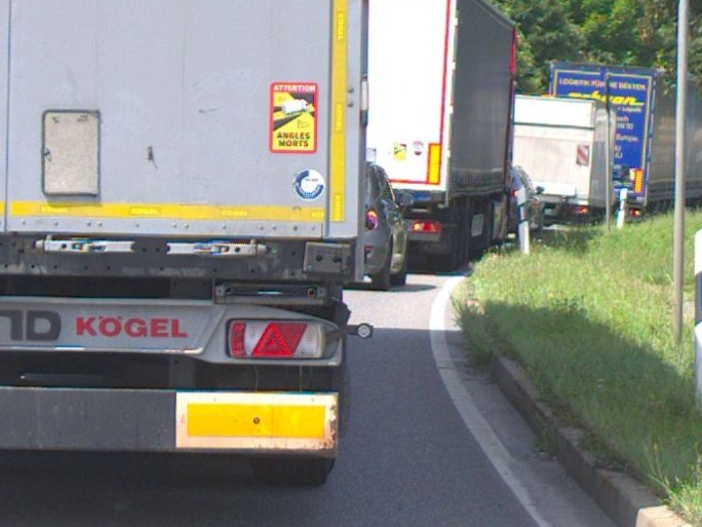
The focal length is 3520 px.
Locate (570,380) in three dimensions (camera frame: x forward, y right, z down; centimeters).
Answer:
(1929, 119, 63)

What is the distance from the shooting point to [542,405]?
66.9 feet

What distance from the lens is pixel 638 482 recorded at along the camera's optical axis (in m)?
14.5

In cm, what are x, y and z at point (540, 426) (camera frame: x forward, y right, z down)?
(1912, 102, 87)

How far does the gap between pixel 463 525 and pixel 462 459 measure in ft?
9.13

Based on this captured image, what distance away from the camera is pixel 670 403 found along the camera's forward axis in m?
17.3

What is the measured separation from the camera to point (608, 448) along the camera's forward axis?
15914 millimetres

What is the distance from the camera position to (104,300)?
15.7 m

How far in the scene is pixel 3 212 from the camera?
12382mm

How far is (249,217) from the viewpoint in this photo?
12.4 meters

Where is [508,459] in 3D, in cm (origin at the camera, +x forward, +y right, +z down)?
(1697, 75, 93)

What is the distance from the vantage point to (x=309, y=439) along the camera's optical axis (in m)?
12.5

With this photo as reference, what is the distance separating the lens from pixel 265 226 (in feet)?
40.7
